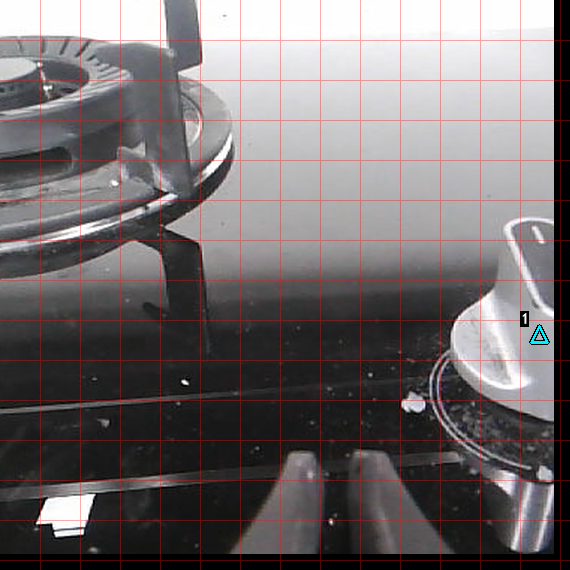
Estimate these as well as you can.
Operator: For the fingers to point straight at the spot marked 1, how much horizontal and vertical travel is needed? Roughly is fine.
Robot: 2 inches to the right, 0 inches up
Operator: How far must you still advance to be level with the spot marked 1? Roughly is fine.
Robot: 2 inches
